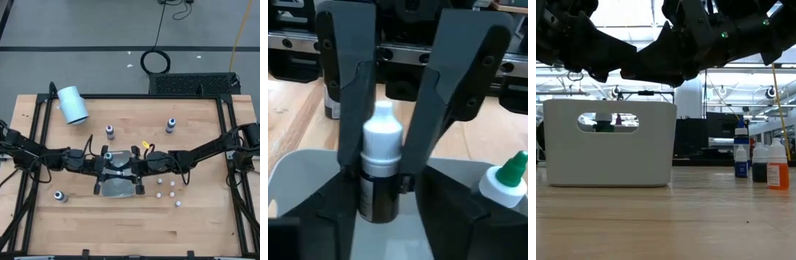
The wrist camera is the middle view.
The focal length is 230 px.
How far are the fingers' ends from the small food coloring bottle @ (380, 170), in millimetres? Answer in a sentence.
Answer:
From the fingertips, the distance to the small food coloring bottle @ (380, 170) comes to 24mm.
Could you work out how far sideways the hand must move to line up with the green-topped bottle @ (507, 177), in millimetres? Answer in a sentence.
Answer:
In the left-right direction, the green-topped bottle @ (507, 177) is displaced from the claw by 84mm to the right.
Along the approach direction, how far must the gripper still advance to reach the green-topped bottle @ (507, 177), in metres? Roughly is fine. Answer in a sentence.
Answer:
Along the tool axis, the green-topped bottle @ (507, 177) sits beyond the tool tip by 0.04m.
